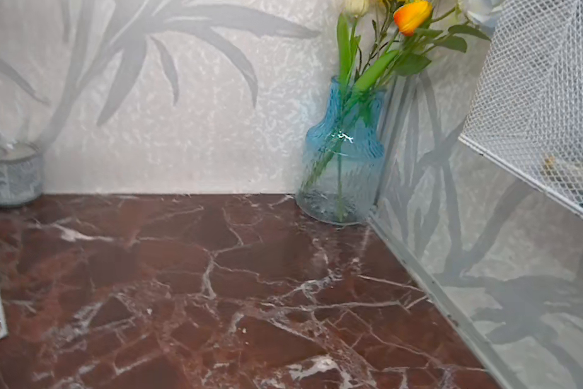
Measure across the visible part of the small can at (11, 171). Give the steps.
True span ≈ 8.3 cm
Edges: (11, 142), (11, 207)
Span in the image = 207 − 142 = 65 px
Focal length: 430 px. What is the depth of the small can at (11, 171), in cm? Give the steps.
Depth = focal length × true span / span in the image = 430 × 8.3 / 65 = 54.9 cm
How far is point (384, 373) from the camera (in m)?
0.429
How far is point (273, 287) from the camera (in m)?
0.516
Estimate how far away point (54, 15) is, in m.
0.564
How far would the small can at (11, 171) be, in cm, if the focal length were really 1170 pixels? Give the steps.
Depth = focal length × true span / span in the image = 1170 × 8.3 / 65 = 149.4 cm
